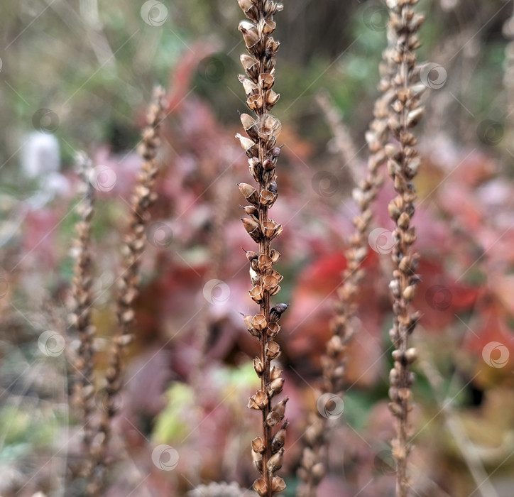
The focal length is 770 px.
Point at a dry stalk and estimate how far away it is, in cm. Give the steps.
Pixel: (128, 283)
Opposite edges: (94, 493), (159, 90)
Size in the image = sqrt((159 - 94)**2 + (493 - 90)**2) = 408 px
Physical size ~ 11.6 cm
Depth = focal length * physical size / size in the image = 770 * 11.6 / 408 = 21.9 cm
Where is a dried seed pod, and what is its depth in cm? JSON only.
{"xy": [280, 437], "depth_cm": 17.1}
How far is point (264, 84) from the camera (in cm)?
16.3
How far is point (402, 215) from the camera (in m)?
0.187
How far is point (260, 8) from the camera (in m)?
0.162
